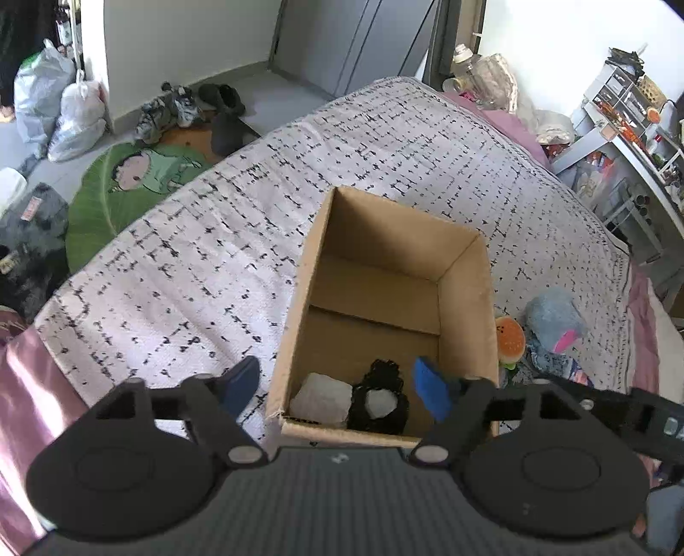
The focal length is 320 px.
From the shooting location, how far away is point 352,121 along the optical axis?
0.477 meters

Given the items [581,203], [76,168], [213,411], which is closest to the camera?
[213,411]

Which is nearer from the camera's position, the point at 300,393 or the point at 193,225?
the point at 300,393

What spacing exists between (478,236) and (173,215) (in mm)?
308

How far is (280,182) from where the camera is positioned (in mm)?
368

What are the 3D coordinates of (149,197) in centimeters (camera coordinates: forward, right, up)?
(82.1, -57.3, 26.5)

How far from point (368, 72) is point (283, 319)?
132.1 centimetres

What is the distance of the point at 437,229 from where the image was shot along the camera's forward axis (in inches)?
11.20

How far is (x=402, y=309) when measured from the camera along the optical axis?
1.044ft

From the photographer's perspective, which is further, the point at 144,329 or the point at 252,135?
the point at 252,135

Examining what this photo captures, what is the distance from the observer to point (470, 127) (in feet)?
1.941

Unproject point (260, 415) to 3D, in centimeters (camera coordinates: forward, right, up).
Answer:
(23.9, -6.3, -10.6)

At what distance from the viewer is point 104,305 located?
9.18 inches

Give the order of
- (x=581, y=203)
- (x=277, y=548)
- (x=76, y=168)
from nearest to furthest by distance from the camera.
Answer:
(x=277, y=548) < (x=581, y=203) < (x=76, y=168)

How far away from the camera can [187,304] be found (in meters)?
0.268

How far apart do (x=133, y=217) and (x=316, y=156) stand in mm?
677

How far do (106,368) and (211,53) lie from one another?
4.593ft

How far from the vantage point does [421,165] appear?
1.544ft

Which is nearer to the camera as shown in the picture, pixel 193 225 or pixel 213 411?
pixel 213 411

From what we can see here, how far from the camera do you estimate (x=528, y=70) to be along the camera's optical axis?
801mm

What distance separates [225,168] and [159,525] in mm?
377

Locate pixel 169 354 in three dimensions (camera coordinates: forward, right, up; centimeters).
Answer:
(24.1, -14.4, -5.9)

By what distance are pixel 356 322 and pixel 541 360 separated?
0.743ft
